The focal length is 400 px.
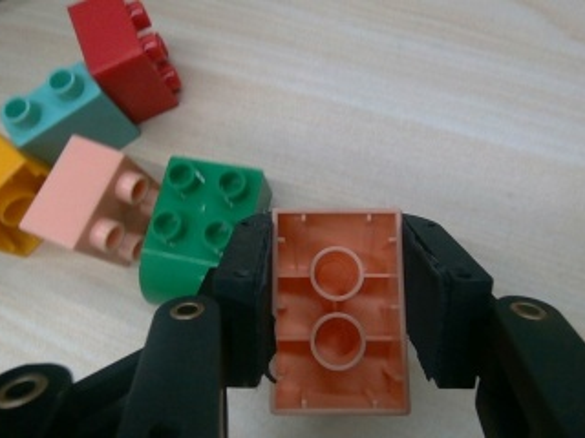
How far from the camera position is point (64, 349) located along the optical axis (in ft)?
0.444

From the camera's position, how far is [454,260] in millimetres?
76

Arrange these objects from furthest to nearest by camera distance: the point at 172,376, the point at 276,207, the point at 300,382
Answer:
the point at 276,207
the point at 300,382
the point at 172,376

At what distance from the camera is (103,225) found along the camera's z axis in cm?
11.6

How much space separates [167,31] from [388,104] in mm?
99

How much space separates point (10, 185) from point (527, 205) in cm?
16.8

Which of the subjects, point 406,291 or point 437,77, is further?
point 437,77

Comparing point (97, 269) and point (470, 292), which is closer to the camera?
point (470, 292)

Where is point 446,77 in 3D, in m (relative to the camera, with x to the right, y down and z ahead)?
(0.059, -0.054, 0.150)

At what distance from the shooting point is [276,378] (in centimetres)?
8.6

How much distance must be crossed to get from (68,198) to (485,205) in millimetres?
133

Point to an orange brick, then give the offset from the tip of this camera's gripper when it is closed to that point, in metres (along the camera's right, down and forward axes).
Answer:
(339, 309), offset (-0.001, 0.014, -0.023)

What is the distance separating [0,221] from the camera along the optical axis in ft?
0.436

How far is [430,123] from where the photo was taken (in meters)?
0.146

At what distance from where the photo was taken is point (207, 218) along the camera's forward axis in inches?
4.82

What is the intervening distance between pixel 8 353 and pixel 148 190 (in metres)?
0.075

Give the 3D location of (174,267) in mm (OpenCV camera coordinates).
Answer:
(-35, 15, 120)

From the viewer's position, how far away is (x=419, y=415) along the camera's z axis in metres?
0.119
